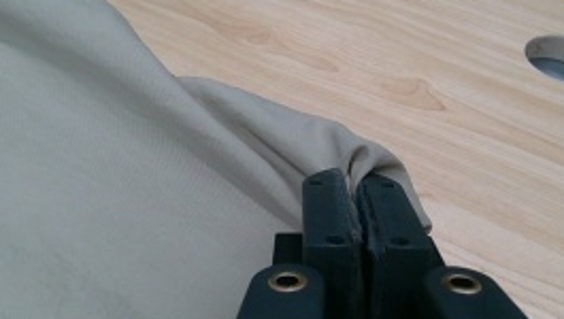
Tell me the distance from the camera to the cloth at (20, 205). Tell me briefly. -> 0.162 meters from the camera.
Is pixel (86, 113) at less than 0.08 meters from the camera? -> No.
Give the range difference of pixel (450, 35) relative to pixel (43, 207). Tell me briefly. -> By about 0.143 meters.
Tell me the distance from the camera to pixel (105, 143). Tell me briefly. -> Maybe 0.162 meters.
